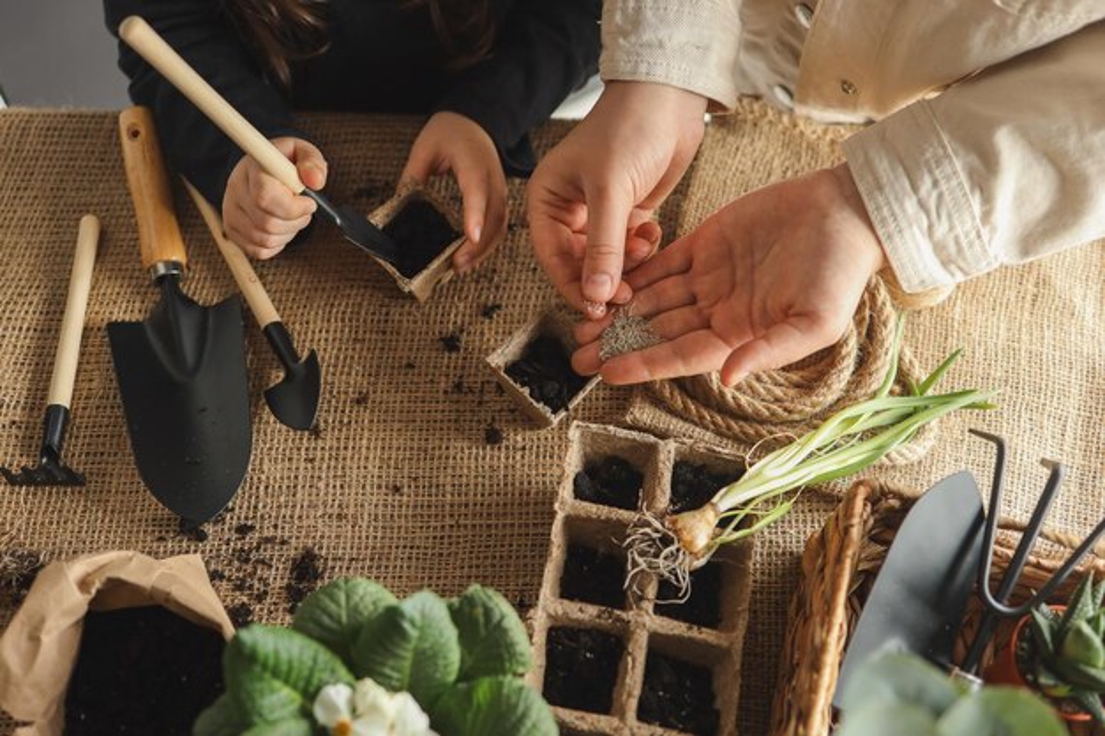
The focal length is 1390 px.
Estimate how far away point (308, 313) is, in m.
0.95
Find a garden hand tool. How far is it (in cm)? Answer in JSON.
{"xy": [179, 359], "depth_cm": 91.7}
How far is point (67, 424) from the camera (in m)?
0.91
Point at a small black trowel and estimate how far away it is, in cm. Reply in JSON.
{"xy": [295, 368], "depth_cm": 91.6}
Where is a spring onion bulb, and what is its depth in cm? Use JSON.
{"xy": [795, 472], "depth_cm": 85.1}
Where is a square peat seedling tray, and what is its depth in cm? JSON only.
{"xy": [542, 368], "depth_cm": 90.6}
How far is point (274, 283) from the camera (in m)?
0.96
